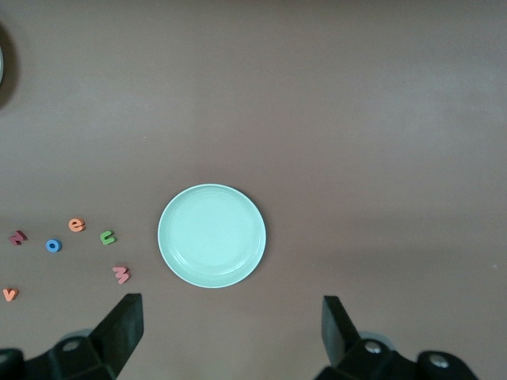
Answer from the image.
**After a 100 centimeters push forward along its pointing axis, is the end effector still shy of the mint-green plate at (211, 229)?**
no

**Compute the lateral displacement of the mint-green plate from the center of the fingertips.**
6.8 centimeters left

